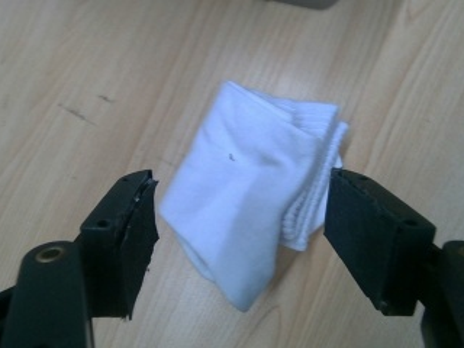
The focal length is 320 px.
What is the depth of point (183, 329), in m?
0.19
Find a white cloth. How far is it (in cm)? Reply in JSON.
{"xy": [244, 203], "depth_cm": 15.5}
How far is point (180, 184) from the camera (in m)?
0.17
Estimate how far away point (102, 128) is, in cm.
22.9
